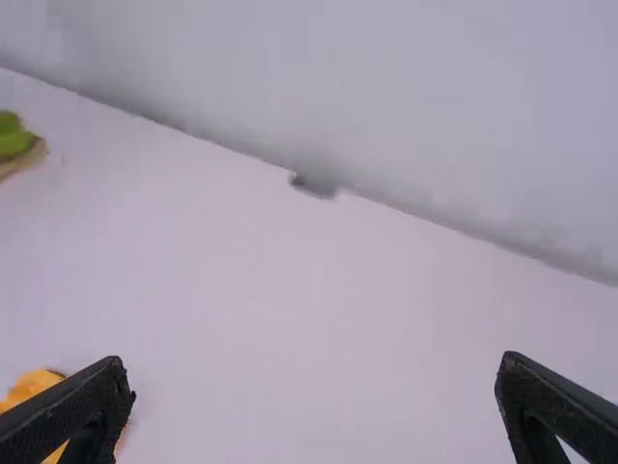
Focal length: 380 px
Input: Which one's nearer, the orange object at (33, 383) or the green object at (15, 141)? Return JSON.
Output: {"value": "orange object"}
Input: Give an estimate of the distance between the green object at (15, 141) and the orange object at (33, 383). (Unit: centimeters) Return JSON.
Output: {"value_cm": 35.5}
